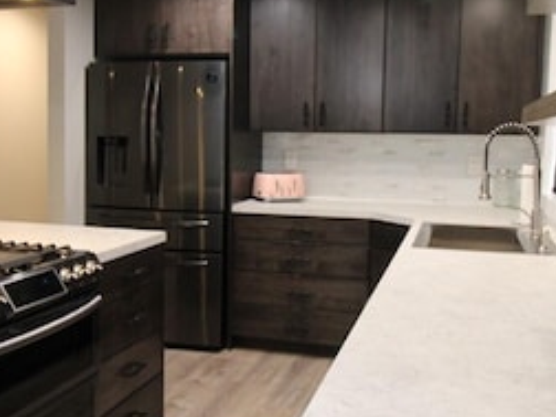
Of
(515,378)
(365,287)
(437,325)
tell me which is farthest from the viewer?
(365,287)

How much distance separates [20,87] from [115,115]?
4.87 ft

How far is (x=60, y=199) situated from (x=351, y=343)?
10.4 feet

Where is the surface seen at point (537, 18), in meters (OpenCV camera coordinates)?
(1.48, -1.09, 3.84)

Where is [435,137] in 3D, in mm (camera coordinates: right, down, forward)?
(1033, -465, 4394)

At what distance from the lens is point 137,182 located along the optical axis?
4.10m

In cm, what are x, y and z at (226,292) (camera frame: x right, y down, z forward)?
(-33, 53, 414)

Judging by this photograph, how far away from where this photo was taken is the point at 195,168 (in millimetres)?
4035

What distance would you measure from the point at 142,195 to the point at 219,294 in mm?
785

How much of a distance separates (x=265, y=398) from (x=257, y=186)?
1512 mm

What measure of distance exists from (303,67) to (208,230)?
1.21 m

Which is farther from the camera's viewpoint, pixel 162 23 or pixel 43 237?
pixel 162 23

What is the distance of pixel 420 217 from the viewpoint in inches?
146

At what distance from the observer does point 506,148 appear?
14.0ft

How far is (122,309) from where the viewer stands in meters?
2.53

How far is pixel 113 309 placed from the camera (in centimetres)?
246

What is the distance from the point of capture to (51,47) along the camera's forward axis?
4036 mm

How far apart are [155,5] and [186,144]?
35.5 inches

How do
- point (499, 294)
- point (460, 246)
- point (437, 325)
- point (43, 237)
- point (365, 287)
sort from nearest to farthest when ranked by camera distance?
point (437, 325)
point (499, 294)
point (43, 237)
point (460, 246)
point (365, 287)

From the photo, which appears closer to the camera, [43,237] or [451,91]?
[43,237]

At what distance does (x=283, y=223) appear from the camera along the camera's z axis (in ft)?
13.3

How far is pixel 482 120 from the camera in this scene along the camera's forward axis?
404 cm

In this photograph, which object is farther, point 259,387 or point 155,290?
point 259,387
